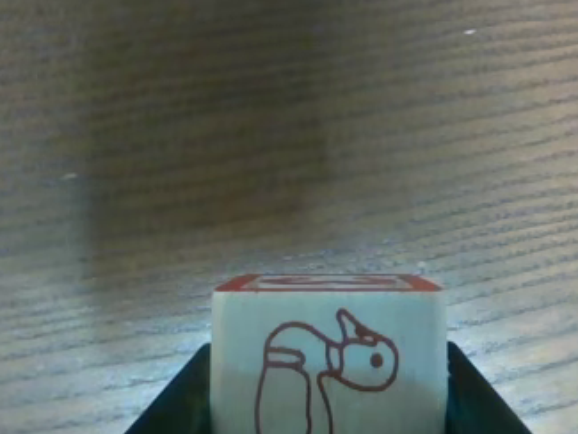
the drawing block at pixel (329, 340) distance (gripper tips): 0.02 m
